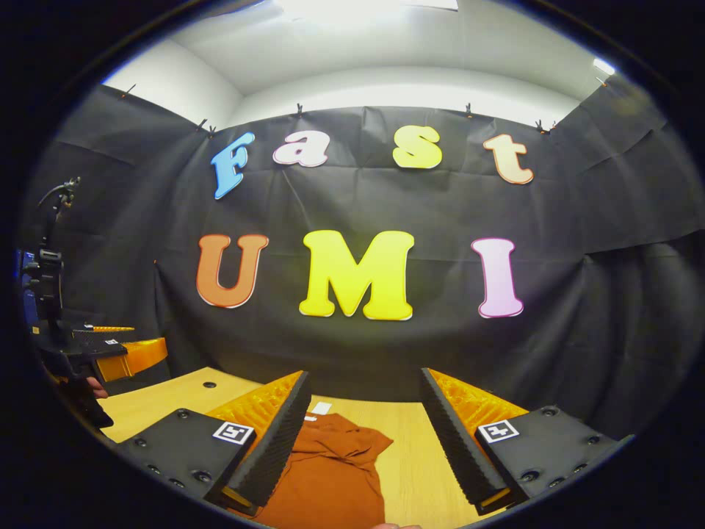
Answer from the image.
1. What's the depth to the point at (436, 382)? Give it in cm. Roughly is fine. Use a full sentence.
In this image, the depth of the point at (436, 382) is roughly 12 cm.
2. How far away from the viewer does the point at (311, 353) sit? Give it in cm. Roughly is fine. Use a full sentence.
In this image, the depth of the point at (311, 353) is roughly 73 cm.
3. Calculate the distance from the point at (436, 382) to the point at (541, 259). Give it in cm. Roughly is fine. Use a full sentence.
The vector from the point at (436, 382) to the point at (541, 259) has a length of 86 cm.
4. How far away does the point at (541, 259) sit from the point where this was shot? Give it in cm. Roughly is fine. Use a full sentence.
The point at (541, 259) has a depth from the camera of 67 cm.
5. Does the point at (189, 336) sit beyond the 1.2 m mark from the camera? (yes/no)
no
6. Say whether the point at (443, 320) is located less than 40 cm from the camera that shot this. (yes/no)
no
